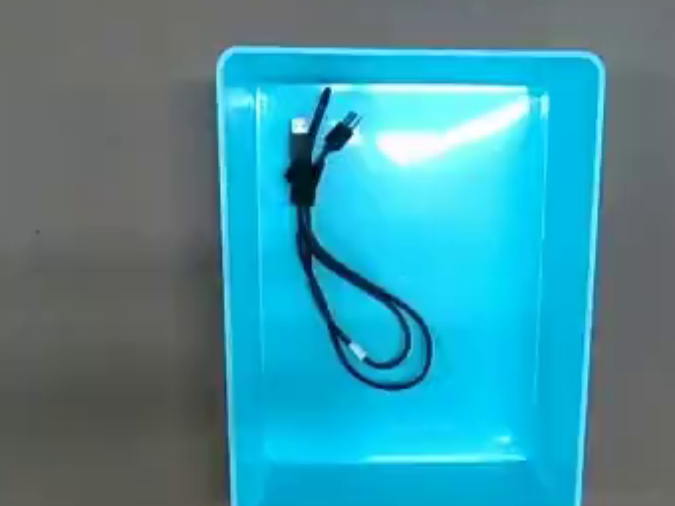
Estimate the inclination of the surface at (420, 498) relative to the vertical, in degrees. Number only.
5
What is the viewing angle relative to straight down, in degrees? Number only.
7
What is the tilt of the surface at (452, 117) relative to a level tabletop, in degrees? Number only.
0
